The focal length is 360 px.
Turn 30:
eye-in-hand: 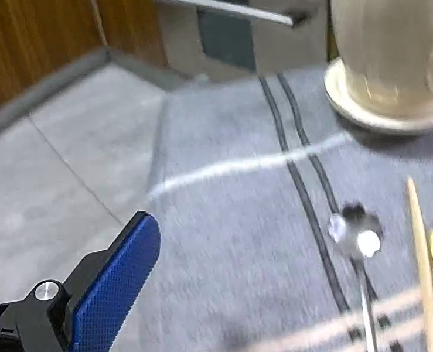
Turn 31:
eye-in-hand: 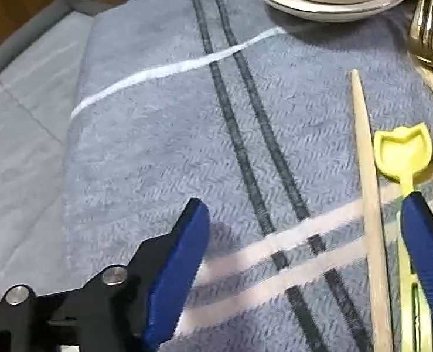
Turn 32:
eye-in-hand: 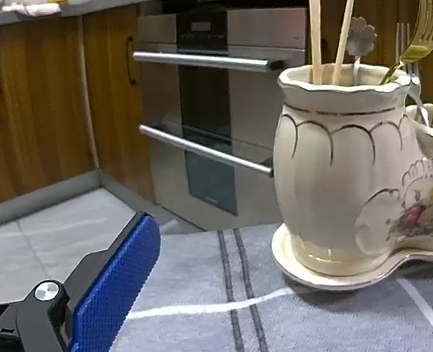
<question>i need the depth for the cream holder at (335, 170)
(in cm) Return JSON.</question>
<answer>{"result_cm": 19.6}</answer>
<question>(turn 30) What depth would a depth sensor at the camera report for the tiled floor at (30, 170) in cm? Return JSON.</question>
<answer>{"result_cm": 109.4}</answer>
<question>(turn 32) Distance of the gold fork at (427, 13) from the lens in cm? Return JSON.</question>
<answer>{"result_cm": 14.6}</answer>
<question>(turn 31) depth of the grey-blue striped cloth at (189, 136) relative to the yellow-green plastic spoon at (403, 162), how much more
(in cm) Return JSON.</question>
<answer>{"result_cm": 3.4}</answer>
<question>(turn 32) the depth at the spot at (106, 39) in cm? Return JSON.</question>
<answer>{"result_cm": 116.0}</answer>
